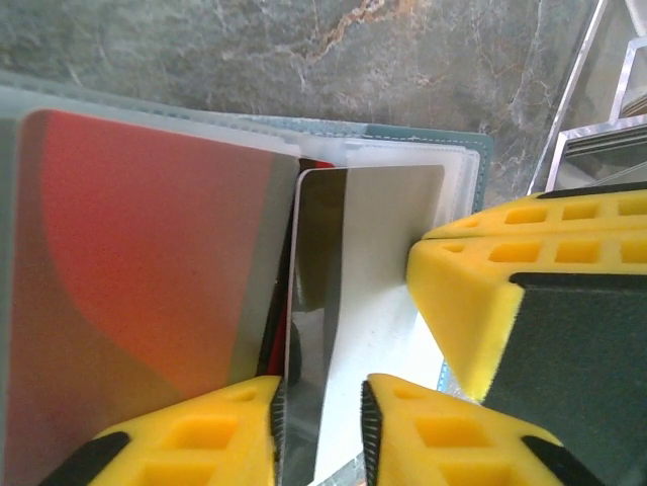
(1) In an unaltered print of this photo, which half, left or right, should you tell a friend to check for the red card at (142, 253)?
Solution: left
(2) When painting this scene from back to front, would the red card at (142, 253) be painted before the silver card at (384, 253)?
Solution: no
(3) In a pixel editor, which arrow, right or left, would you hold to drag a marker placed on the silver card at (384, 253) over to the red card at (142, 253)?
Solution: left
